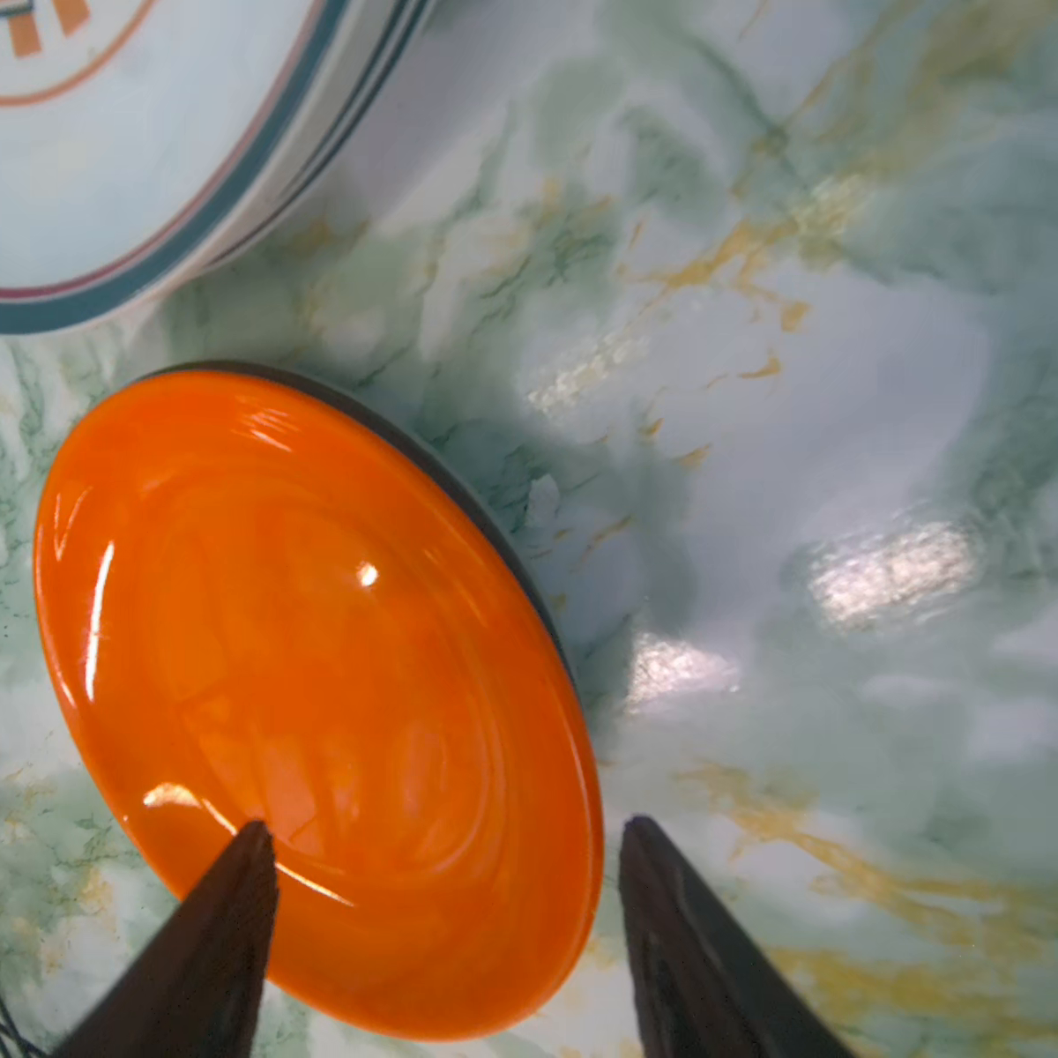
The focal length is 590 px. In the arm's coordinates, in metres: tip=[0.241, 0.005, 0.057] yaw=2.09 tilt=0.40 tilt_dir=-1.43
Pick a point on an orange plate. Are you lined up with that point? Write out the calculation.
Orange plate: at (311, 697)
Where the gripper would land: (484, 746)
Error right in the picture ≈ -0.047 m
Error up in the picture ≈ -0.008 m, after correcting for the viewing angle (in raw pixels, the point is above the landing spot)
Picture right, in the arm's axes = (cos(yaw), sin(yaw)) = (cos(2.09), sin(2.09)) = (-0.496, 0.868)
Picture up, in the arm's axes = (-sin(yaw), cos(yaw)) = (-0.868, -0.496)
Move = error right × picture right + error up × picture up = -0.047 × (-0.496, 0.868) + (-0.008) × (-0.868, -0.496) = (0.030, -0.037) m
Target = tip + move = (0.241, 0.005) + (0.030, -0.037) = (0.271, -0.032) m
Length of the move = √(0.030² + (-0.037)²) = 0.048 m
Lined up (within 0.02 m)? 0.048 ≥ 0.02, so no
